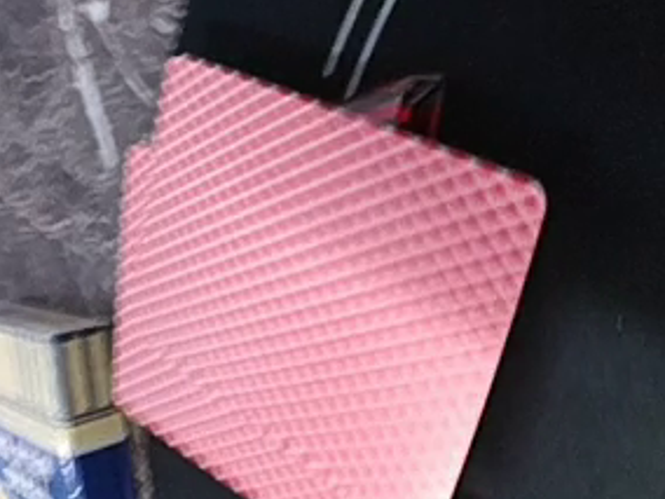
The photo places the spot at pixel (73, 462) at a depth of 205 millimeters.
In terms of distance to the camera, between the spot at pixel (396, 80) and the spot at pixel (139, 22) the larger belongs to the spot at pixel (139, 22).
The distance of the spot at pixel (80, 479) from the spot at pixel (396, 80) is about 141 millimeters.
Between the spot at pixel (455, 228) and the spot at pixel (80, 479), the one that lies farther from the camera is the spot at pixel (80, 479).
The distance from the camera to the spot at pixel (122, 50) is 193 millimeters.
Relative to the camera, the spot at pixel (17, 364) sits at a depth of 215 millimeters.
